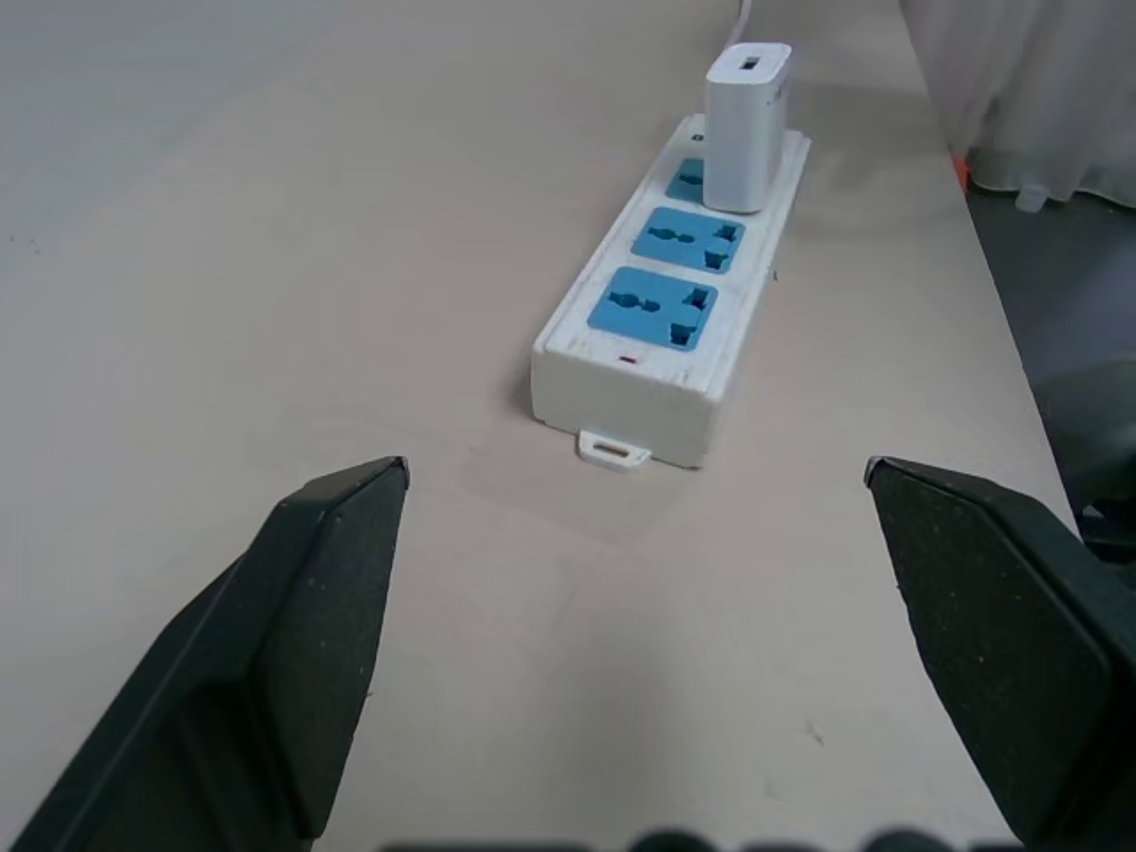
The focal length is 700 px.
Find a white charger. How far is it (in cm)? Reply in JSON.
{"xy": [748, 75], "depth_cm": 22.6}
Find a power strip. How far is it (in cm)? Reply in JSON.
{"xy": [636, 355], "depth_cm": 20.7}
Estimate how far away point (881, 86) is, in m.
0.416
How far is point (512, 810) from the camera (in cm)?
15.7
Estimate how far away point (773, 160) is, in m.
0.252
